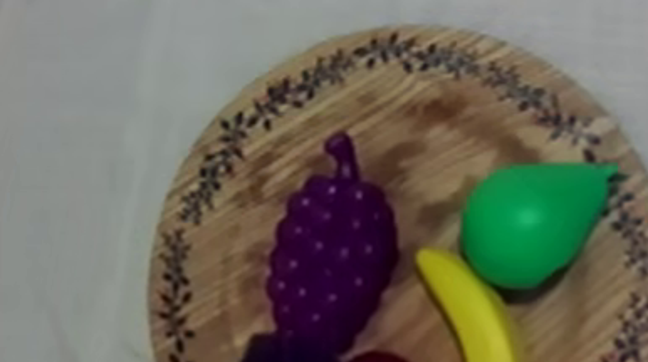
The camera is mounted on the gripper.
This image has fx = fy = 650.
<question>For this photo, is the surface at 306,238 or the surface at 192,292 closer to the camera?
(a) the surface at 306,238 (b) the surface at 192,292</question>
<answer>(a) the surface at 306,238</answer>
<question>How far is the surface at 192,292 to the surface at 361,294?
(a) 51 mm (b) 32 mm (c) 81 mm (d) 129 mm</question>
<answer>(d) 129 mm</answer>
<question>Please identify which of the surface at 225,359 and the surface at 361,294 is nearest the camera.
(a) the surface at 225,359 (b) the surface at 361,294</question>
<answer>(b) the surface at 361,294</answer>
